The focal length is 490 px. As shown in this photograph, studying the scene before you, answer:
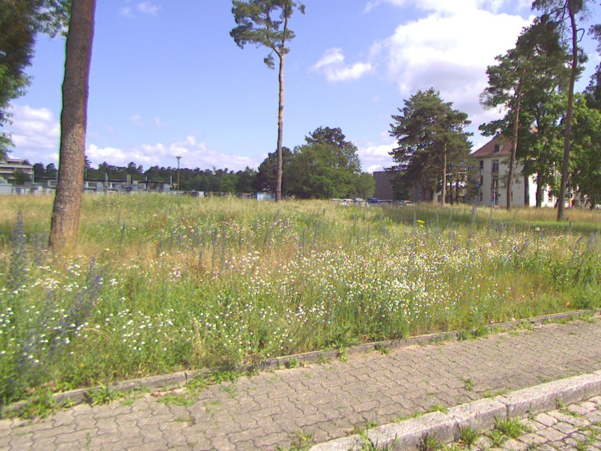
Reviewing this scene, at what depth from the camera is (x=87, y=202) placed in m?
25.9

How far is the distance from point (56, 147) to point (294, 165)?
68027mm

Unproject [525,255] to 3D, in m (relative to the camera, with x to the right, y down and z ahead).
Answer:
(3.44, 0.43, 7.20)

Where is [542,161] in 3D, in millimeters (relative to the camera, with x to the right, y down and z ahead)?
(27786, -6975, 53571)

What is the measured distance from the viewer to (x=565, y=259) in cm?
702

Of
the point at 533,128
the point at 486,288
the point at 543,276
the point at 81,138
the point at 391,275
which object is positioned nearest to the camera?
the point at 391,275

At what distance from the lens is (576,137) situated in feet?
181

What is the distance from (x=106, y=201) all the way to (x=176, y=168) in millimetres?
26121

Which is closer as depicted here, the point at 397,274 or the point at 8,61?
the point at 397,274

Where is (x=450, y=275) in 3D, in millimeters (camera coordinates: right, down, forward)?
(1871, 600, 5961)

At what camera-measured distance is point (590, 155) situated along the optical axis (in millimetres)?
62133

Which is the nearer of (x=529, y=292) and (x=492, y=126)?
(x=529, y=292)

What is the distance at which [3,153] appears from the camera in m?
23.5

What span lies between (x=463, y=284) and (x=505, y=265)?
138cm

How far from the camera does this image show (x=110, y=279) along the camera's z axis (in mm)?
6297

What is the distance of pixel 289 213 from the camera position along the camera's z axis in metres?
15.9

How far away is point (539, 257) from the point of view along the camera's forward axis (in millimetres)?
7180

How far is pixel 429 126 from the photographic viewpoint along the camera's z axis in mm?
55258

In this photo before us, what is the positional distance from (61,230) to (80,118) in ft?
10.0

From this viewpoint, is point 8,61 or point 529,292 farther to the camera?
point 8,61

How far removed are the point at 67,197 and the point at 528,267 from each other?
9.49m

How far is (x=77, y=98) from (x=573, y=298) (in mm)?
10306

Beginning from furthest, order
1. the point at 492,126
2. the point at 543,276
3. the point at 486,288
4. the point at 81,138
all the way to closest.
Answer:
the point at 492,126
the point at 81,138
the point at 543,276
the point at 486,288
